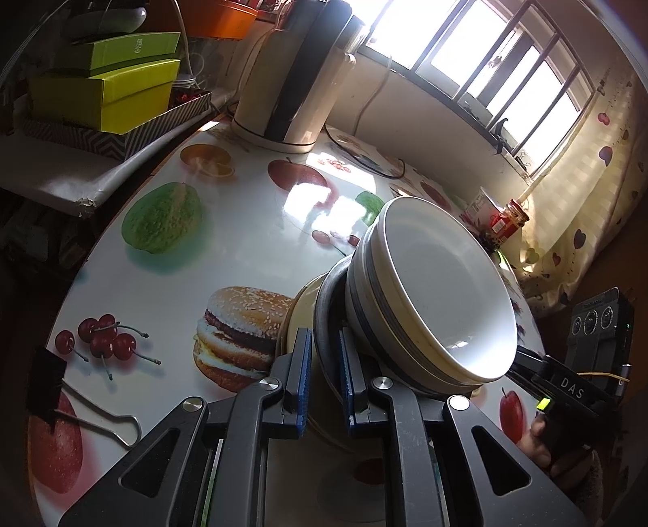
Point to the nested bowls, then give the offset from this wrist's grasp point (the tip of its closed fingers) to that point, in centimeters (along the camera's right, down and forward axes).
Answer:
[438,296], offset (7.0, -2.0, 0.8)

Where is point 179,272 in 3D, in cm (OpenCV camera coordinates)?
(-10.7, 0.0, 16.6)

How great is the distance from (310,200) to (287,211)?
42mm

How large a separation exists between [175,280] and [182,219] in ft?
0.208

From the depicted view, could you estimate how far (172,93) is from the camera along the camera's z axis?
0.264 meters

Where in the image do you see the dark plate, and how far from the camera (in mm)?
(324, 320), 120 mm

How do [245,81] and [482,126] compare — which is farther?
[482,126]

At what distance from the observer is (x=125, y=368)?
0.363 feet

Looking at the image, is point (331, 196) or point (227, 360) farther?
point (331, 196)

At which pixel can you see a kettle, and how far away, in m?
(292,81), 0.204 m

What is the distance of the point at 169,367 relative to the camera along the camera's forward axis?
0.415 ft

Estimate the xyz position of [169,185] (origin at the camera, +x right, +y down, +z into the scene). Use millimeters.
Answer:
(-153, -87, 205)

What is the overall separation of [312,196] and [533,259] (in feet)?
2.310

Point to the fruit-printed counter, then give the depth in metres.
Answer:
(243,227), 0.218 metres

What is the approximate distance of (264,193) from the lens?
25.8 centimetres

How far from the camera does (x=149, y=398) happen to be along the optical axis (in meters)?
0.109

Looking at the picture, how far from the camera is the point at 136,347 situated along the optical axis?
122 millimetres

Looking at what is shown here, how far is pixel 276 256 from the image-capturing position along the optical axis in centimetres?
21.5

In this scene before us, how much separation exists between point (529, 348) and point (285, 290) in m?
0.474

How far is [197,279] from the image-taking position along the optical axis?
0.558 ft
